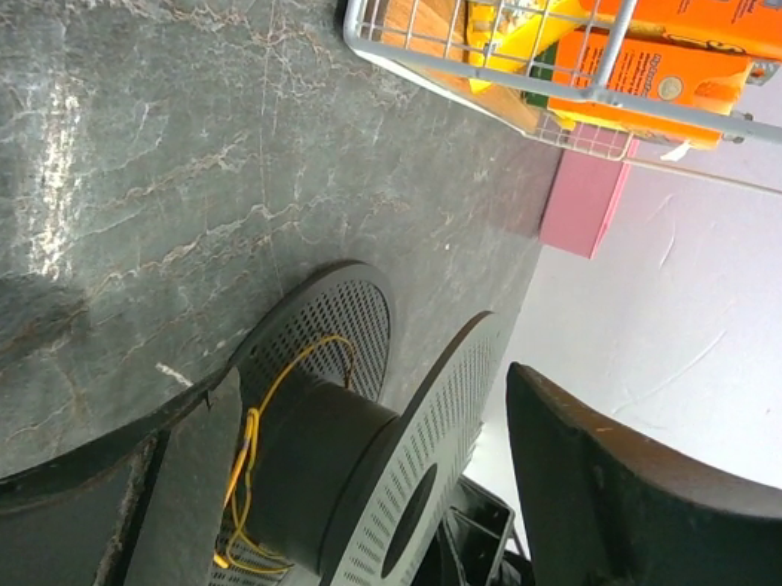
L/R of the perforated flange near 347,299 w.r.t. gripper ... left
the perforated flange near 347,299 depth along approach from fingertips ... 0.09m
